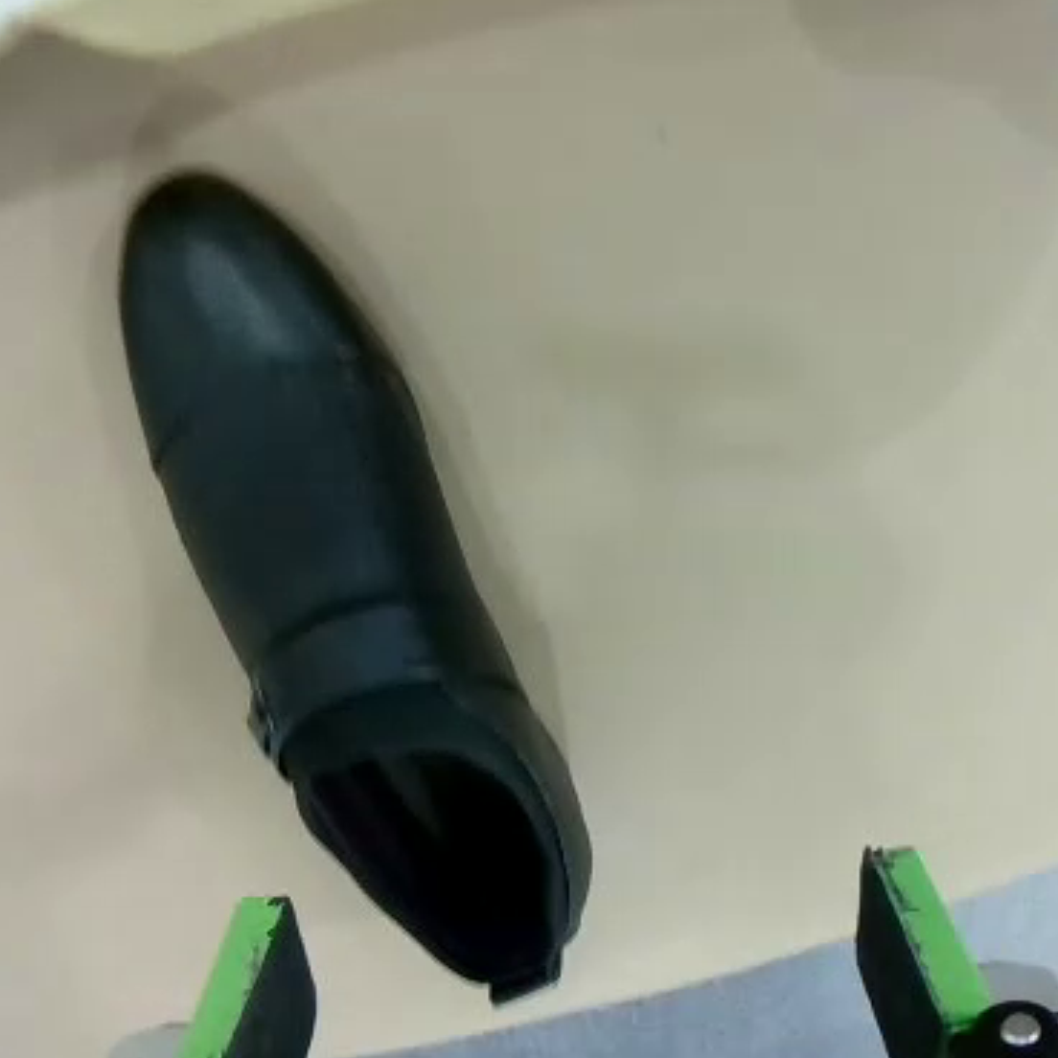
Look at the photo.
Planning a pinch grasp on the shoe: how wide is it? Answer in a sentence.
It's about 73 millimeters across.
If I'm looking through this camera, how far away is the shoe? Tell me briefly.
Roughly 273 millimeters from the viewpoint.
